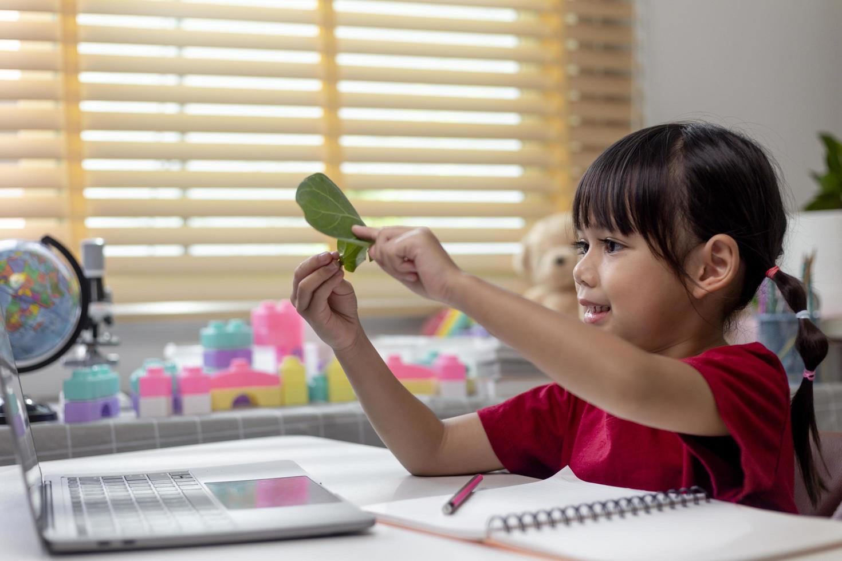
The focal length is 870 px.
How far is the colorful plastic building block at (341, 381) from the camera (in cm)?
147.0
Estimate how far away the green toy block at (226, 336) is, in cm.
148.0
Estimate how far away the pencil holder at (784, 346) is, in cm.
157.7
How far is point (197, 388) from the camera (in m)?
1.330
